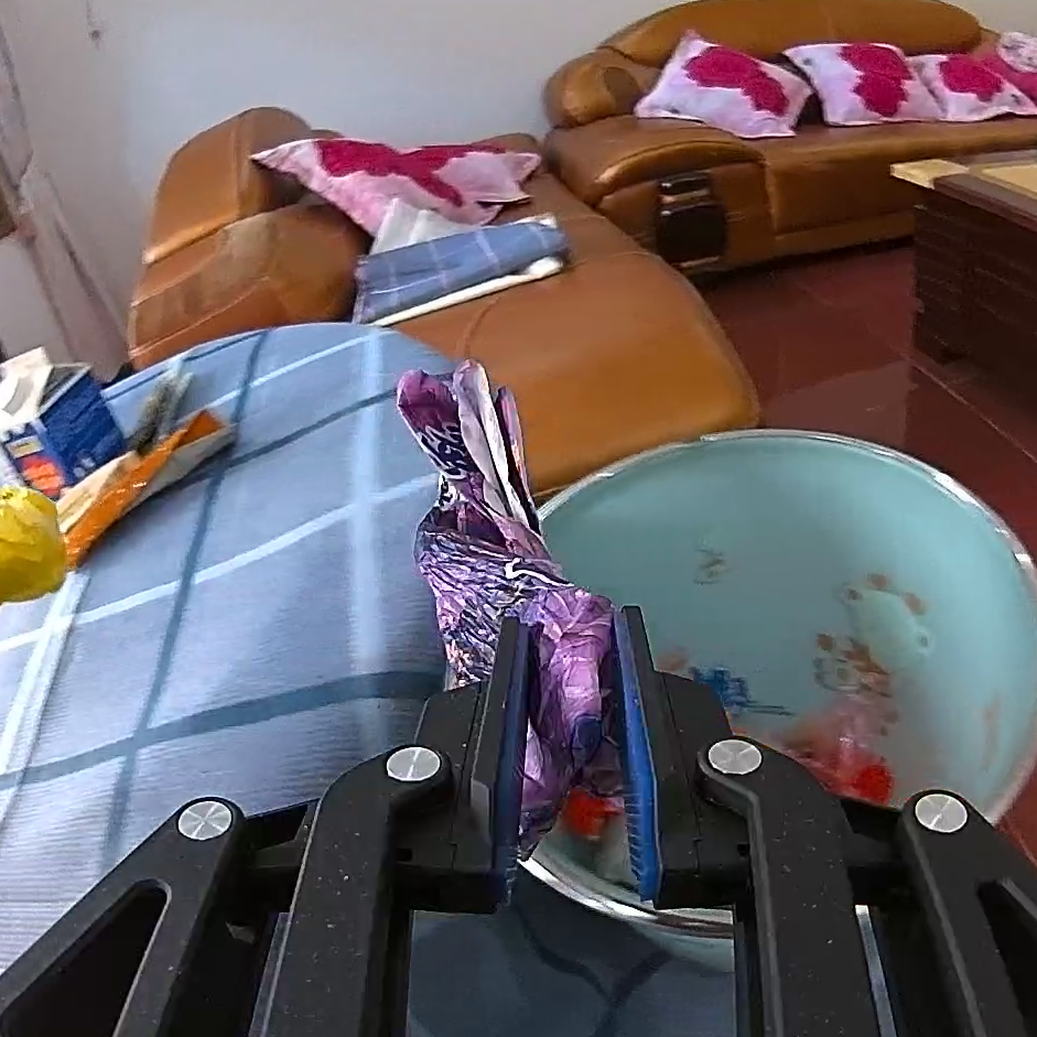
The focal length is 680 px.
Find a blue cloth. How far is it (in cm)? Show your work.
Pixel: (401, 279)
Opposite edges: (357, 293), (553, 226)
Apparent size = sqrt((553 - 357)^2 + (293 - 226)^2) = 207 px
Actual size: about 37.0 cm
Depth = focal length * actual size / apparent size = 680 * 37.0 / 207 = 121.5 cm
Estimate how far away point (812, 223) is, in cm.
180.0
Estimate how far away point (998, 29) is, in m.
2.423
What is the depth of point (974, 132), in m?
1.738
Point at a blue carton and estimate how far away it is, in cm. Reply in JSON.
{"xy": [52, 423], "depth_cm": 38.2}
